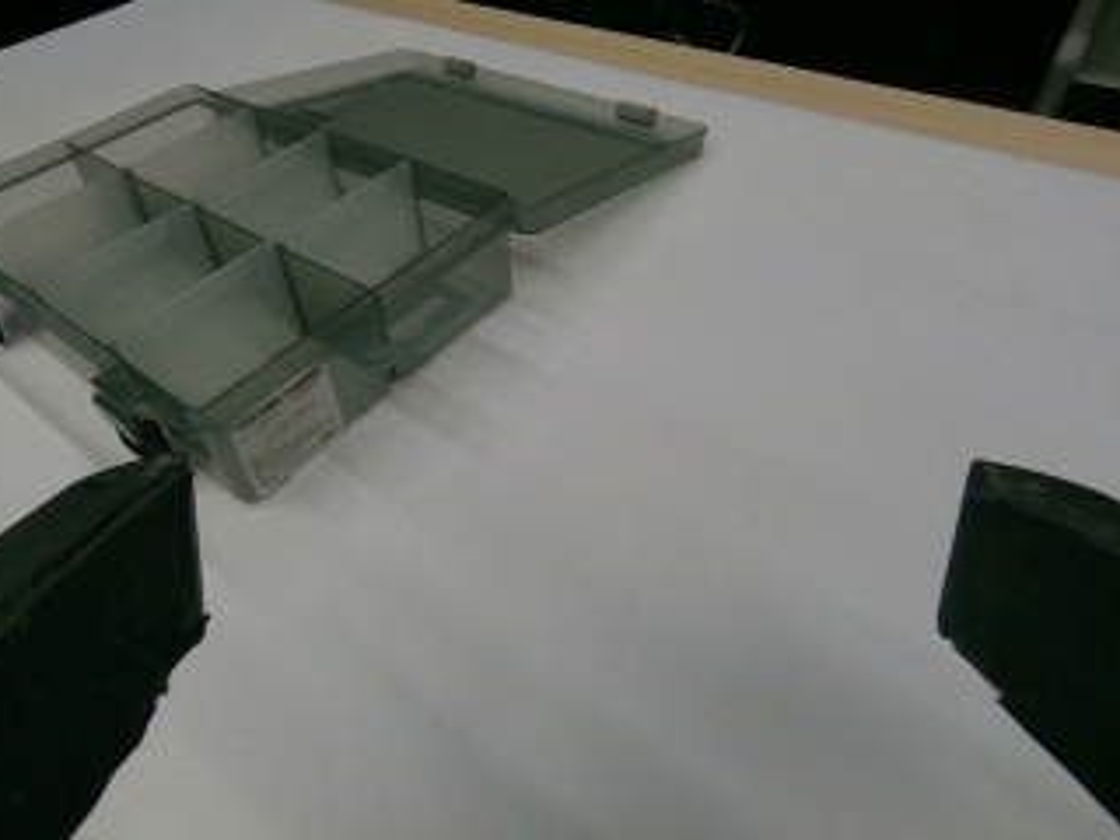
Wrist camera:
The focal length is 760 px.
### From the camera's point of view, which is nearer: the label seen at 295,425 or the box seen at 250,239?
the label

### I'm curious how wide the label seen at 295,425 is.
32 millimetres

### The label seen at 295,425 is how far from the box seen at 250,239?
78 millimetres

